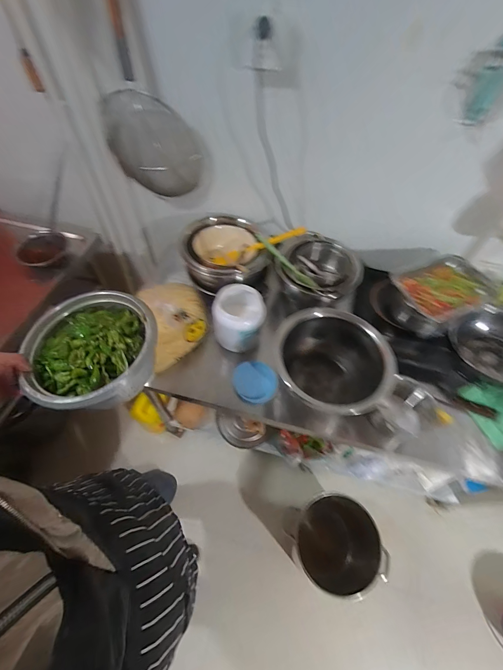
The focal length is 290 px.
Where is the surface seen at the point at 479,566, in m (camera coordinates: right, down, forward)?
(1.004, 1.022, 1.288)

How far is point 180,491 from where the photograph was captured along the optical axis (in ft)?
4.515

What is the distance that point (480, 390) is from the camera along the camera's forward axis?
32.78 inches

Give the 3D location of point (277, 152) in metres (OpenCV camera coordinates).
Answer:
(0.079, -0.551, 0.882)

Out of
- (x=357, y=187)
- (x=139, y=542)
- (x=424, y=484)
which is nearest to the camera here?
(x=139, y=542)

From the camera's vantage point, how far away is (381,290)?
0.985 metres

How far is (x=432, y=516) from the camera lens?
1.408 meters

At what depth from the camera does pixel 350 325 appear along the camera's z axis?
0.788 metres

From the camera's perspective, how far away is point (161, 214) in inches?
39.97

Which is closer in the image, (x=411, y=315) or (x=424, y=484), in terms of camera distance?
(x=411, y=315)

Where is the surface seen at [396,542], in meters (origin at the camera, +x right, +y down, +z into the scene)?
(0.693, 0.996, 1.401)

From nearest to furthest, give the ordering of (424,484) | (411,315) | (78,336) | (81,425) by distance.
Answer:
(78,336) → (411,315) → (424,484) → (81,425)

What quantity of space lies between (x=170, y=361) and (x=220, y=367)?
152mm

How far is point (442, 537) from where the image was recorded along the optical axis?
1.361 m

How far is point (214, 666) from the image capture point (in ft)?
3.721

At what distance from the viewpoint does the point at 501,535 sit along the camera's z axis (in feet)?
4.224

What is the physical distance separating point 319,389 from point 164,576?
53.6 centimetres

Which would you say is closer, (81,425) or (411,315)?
(411,315)

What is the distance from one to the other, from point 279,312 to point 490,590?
1464 mm

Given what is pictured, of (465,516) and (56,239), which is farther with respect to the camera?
(465,516)

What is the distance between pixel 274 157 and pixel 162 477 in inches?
42.21

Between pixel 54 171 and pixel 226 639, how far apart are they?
1.908 metres

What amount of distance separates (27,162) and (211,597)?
1.840 meters
